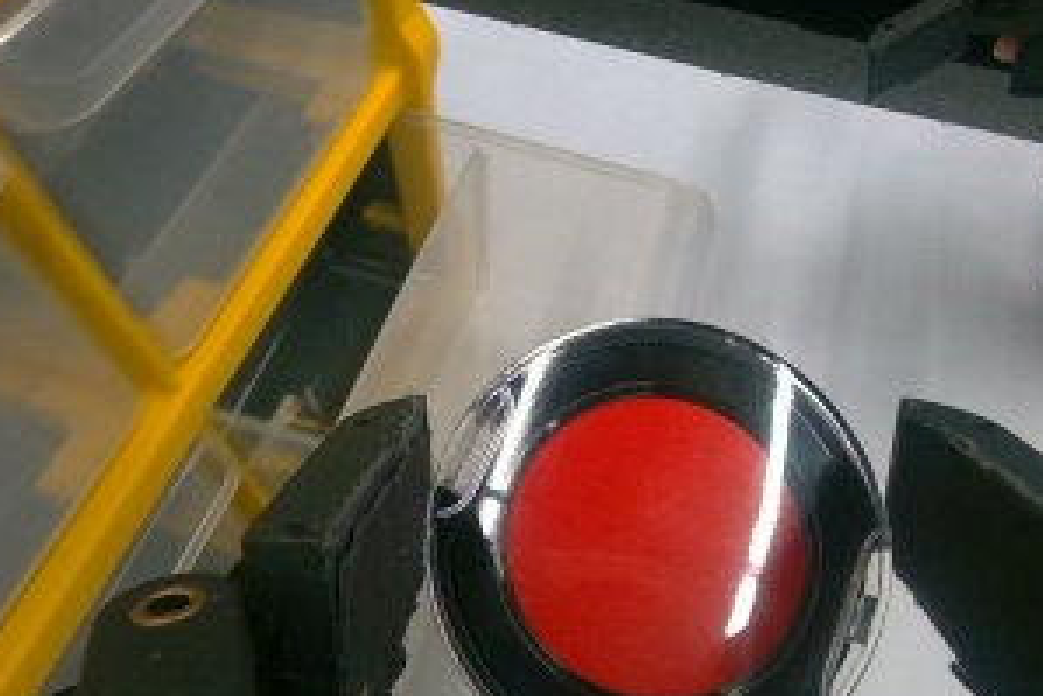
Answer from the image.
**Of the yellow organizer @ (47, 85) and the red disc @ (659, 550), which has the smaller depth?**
the red disc

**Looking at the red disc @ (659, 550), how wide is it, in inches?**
about 1.3 in

